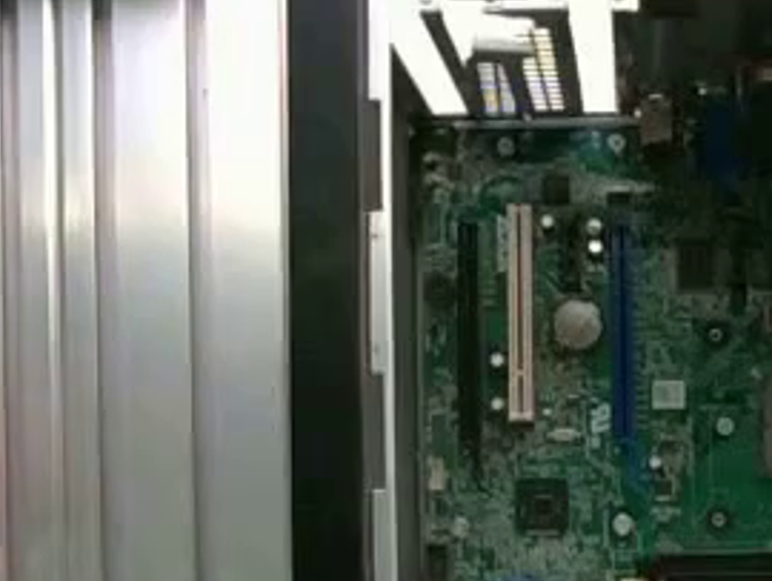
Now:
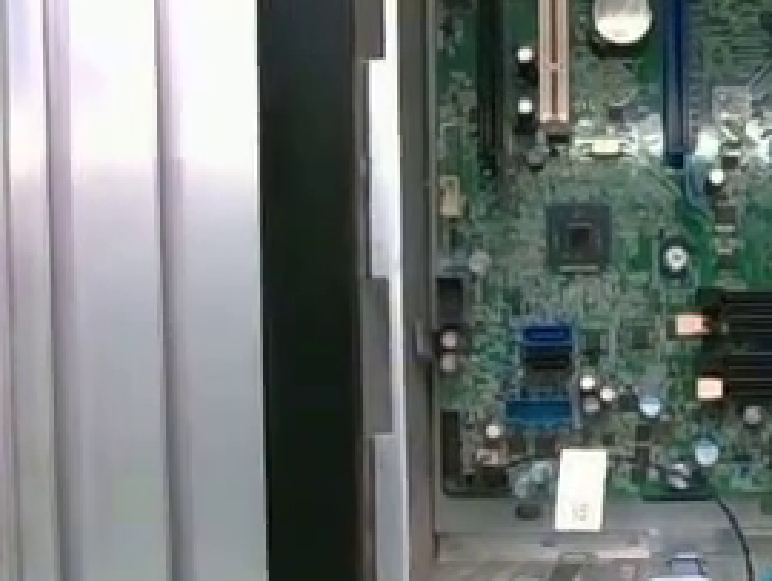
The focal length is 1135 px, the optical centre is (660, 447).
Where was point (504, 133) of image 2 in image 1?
[480, 420]
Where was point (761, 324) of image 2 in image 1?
[693, 580]
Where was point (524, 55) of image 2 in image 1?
[496, 361]
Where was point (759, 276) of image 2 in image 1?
[691, 538]
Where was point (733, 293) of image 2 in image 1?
[669, 554]
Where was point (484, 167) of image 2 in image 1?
[463, 448]
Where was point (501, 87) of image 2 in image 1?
[478, 383]
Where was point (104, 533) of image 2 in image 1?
out of view
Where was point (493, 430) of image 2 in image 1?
out of view
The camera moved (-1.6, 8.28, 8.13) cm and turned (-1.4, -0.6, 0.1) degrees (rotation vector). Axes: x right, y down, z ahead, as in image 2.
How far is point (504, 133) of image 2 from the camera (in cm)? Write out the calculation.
Same point in image 1: (480, 420)
Lens distortion: small
Corrected for the turn = (480, 420) rotated by (1.4, 0.6, -0.1) degrees = (492, 393)
Disparity in y = 393 - 133 = 260 px
Pixels from centre = 393 - 447 = -54 px
Depth = (focal length * move down - pixels from centre * move ahead) / disparity = (1135 * 8.28 - (-54) * 8.13) / 260 = (9397.8 - (-439.02)) / 260 = 9836.82 / 260 = 37.8 cm
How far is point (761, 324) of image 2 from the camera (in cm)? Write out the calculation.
Same point in image 1: (693, 580)
Lens distortion: small
Corrected for the turn = (693, 580) rotated by (1.4, 0.6, -0.1) degrees = (705, 552)
Disparity in y = 552 - 324 = 228 px
Pixels from centre = 552 - 447 = 105 px
Depth = (focal length * move down - pixels from centre * move ahead) / disparity = (1135 * 8.28 - 105 * 8.13) / 228 = (9397.8 - 853.65) / 228 = 8544.15 / 228 = 37.5 cm
